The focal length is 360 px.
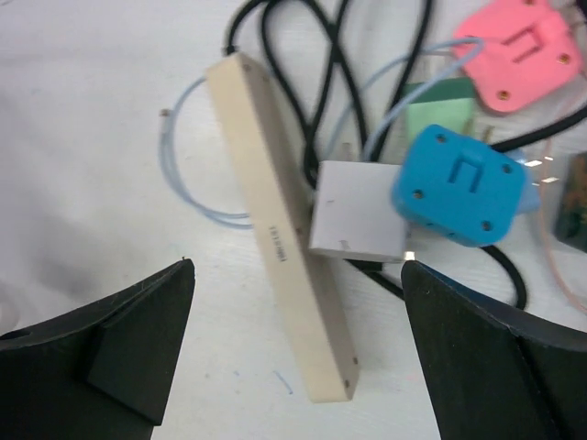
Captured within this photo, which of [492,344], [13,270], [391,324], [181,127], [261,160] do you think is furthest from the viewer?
[13,270]

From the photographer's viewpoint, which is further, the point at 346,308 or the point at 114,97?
the point at 114,97

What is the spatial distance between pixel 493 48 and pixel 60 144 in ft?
1.24

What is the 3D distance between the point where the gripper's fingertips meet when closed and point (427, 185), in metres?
0.09

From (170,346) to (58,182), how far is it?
12.46 inches

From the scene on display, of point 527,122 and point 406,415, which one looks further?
point 406,415

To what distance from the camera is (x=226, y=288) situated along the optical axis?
1.023 ft

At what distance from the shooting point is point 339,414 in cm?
29.4

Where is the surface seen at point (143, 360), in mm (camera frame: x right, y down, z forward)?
(-45, 39, 103)

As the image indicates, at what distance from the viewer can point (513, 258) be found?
24.0 centimetres

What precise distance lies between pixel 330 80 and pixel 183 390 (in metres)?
0.30

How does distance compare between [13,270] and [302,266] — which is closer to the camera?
[302,266]

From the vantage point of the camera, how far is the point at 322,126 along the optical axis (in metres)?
0.27

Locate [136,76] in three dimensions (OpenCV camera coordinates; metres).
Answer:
(-0.145, -0.131, 0.314)

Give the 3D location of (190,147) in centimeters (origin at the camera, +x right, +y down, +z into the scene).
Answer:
(-9.4, -6.7, 30.6)

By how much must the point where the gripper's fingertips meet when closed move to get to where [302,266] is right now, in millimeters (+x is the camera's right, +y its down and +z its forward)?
(2, 9, 86)

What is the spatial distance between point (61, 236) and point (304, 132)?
0.28m

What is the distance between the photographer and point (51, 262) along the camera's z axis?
1.221 feet

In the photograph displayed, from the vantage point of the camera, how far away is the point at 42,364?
6.3cm

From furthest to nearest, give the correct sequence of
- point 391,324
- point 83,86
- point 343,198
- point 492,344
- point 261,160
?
point 83,86
point 391,324
point 261,160
point 343,198
point 492,344

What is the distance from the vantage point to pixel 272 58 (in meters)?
0.27

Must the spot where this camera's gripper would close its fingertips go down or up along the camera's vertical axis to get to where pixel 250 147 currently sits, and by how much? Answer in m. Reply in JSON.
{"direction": "up", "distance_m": 0.069}

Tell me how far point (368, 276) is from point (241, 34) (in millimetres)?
211

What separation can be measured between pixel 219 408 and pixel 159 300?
26.2 cm

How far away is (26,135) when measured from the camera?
0.36 metres

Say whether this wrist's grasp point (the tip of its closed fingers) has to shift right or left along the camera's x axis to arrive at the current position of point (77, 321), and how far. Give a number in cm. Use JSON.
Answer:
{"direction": "left", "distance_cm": 5.2}

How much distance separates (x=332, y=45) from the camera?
25.1 cm
